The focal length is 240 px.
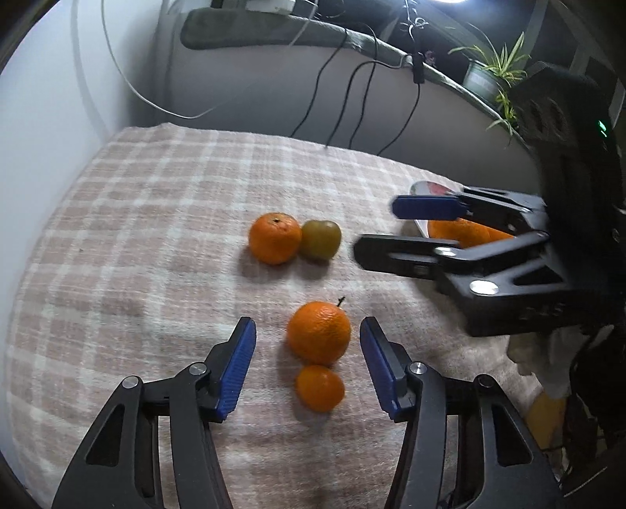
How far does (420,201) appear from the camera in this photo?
15.2cm

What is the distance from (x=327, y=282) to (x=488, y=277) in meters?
0.124

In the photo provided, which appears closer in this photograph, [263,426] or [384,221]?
[263,426]

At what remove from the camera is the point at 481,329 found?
65 mm

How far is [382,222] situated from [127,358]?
25.5 cm

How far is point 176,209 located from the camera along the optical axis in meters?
0.184

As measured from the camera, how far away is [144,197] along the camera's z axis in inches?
7.21

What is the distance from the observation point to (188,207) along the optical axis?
0.190m

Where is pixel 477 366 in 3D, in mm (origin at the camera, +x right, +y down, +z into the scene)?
(154, 97, 163)

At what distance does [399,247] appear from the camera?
0.352 ft

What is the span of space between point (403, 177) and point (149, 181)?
34.3 cm

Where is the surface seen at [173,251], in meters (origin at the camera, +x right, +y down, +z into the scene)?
(-0.100, -0.006, 0.159)

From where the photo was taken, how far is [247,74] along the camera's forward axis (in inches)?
12.93

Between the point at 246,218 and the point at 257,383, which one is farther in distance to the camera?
the point at 246,218

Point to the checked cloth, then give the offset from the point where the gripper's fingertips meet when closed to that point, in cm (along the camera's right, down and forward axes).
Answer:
(156, 234), offset (-12.1, -5.5, 3.3)

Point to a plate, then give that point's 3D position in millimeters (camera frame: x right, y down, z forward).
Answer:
[423,188], at (144, -91, 269)

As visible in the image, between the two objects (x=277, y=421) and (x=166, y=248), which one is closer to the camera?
(x=277, y=421)

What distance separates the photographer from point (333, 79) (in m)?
0.356

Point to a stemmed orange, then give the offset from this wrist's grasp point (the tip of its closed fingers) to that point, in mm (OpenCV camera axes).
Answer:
[319, 332], offset (6, 3, -8)

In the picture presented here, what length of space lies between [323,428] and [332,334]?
0.058 meters
